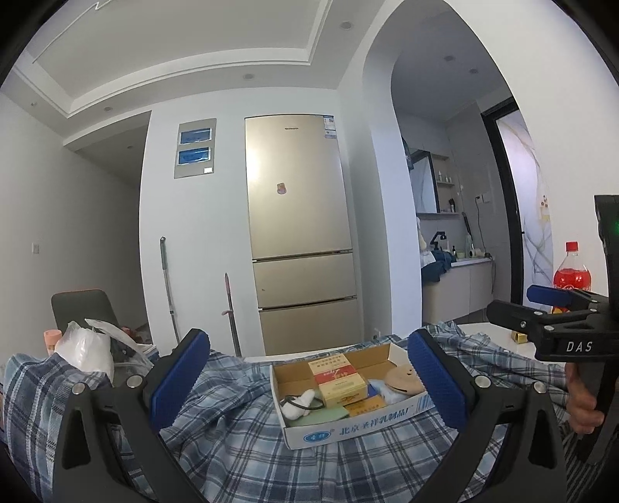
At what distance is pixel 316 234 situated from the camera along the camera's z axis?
1218 mm

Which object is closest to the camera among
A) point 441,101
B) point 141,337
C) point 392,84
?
point 392,84

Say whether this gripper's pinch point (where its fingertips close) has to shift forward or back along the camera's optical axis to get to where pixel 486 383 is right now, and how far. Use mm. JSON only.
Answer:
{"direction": "back", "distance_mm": 70}

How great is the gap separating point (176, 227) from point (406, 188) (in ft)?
5.345

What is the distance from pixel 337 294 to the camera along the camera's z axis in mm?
1234

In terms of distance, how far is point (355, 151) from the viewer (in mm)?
1641

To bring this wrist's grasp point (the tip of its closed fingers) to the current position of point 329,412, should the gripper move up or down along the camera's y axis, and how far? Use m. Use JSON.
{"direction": "down", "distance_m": 0.151}

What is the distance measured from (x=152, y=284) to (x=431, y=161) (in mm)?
2621

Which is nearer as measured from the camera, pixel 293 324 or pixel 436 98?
pixel 293 324

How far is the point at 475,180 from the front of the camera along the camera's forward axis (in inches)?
69.12

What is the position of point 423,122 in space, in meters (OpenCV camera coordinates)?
(1.164, -1.412, 1.918)

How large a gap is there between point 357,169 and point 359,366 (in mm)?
1544

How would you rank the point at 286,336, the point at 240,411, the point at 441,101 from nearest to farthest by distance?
the point at 240,411 → the point at 286,336 → the point at 441,101

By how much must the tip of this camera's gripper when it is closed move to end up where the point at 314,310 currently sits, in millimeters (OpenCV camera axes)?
(27, 222, 1080)

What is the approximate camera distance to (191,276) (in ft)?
5.148

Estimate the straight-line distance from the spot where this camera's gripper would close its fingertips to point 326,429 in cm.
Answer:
17.9

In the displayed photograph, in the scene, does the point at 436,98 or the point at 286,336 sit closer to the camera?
the point at 286,336

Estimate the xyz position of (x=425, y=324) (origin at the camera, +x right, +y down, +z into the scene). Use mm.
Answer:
(828, 453, 1517)

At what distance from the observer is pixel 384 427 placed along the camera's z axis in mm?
239

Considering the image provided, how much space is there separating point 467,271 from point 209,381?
1.728 metres

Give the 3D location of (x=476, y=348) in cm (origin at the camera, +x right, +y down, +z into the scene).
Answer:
(29.5, 15.4, 32.3)

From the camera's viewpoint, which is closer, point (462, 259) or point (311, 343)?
point (311, 343)

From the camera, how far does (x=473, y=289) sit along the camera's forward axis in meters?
1.483

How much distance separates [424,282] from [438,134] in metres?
1.642

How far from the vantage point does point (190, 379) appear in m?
0.085

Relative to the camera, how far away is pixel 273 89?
5.491 feet

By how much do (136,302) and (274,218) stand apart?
3046 millimetres
